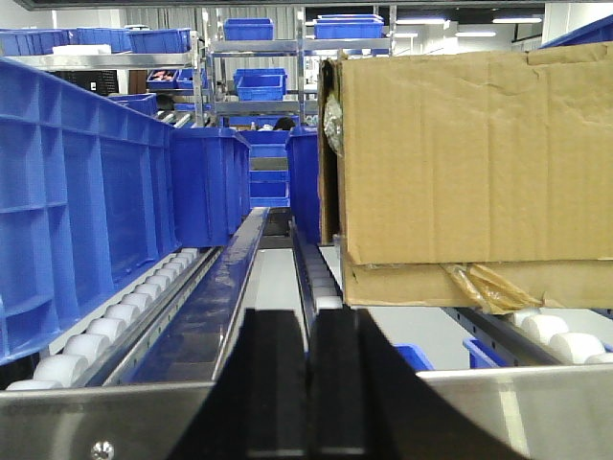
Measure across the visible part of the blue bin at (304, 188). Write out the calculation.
Actual size: about 16.8 cm
Edge pixels: (301, 126), (307, 239)
Apparent size = sqrt((307 - 301)^2 + (239 - 126)^2) = 113 px
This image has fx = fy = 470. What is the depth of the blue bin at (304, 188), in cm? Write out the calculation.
Depth = focal length * actual size / apparent size = 470 * 16.8 / 113 = 69.9 cm
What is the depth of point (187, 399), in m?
0.229
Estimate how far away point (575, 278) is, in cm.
35.9
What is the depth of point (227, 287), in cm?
35.5
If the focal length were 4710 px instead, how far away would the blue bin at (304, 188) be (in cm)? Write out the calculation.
Depth = focal length * actual size / apparent size = 4710 * 16.8 / 113 = 700.2 cm
